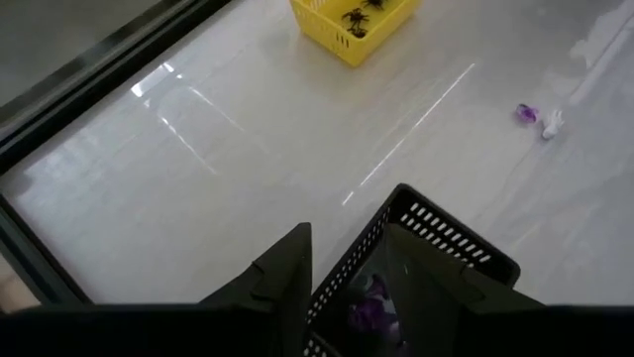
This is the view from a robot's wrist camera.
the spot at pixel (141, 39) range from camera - 37 cm.
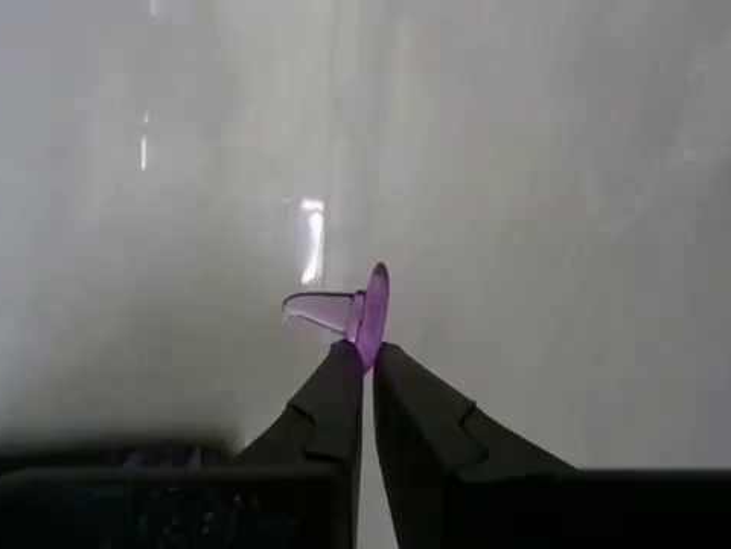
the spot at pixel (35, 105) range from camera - 15 cm.
